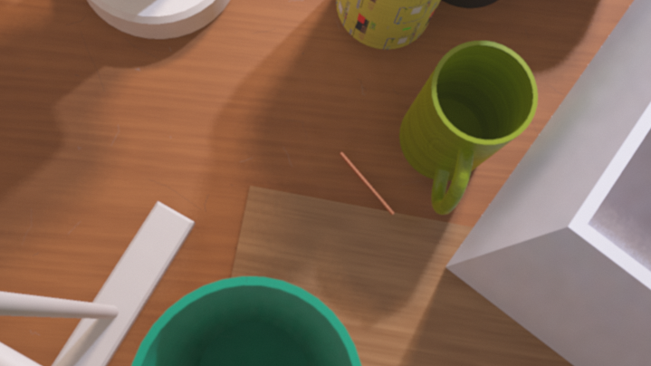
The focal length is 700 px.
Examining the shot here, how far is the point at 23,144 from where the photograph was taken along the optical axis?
0.513 metres

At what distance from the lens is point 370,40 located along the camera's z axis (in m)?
0.531

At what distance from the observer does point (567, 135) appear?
0.439 meters

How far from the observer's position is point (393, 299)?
0.508m

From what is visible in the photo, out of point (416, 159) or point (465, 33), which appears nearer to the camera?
point (416, 159)

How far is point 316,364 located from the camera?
0.965ft

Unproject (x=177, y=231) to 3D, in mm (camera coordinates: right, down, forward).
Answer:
(-104, 34, 494)

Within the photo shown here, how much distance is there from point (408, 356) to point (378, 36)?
0.776ft

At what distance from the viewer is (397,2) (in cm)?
46.3

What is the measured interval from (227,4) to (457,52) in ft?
0.662

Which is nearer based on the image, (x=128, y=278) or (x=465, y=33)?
(x=128, y=278)

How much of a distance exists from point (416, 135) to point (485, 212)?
0.286ft

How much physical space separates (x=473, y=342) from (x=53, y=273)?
30.2 cm

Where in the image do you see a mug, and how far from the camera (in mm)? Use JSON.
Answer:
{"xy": [475, 106], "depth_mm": 528}

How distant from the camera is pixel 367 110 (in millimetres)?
538

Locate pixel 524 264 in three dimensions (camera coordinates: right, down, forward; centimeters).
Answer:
(11.1, 4.6, 38.6)

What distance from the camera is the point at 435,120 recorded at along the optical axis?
1.429 ft
